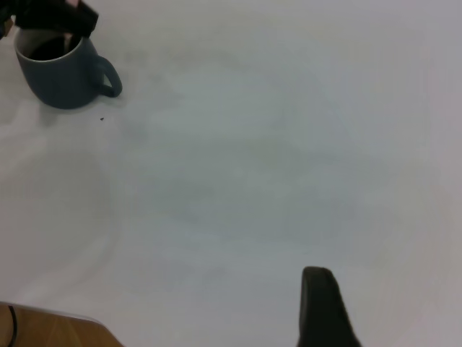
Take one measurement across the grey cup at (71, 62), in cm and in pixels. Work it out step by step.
Physical size ≈ 9.3 cm
Edges: (24, 76), (97, 55)
Size in the image = √((97 - 24)² + (76 - 55)²) = 76 px
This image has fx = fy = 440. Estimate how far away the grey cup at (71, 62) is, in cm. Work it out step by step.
Distance from the camera = focal length · physical size / size in the image = 440 · 9.3 / 76 = 53.8 cm
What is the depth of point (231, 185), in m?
0.537
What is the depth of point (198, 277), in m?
0.478
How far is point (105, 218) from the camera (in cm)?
51.1
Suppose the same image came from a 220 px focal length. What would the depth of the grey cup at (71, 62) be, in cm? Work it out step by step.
Distance from the camera = focal length · physical size / size in the image = 220 · 9.3 / 76 = 26.9 cm
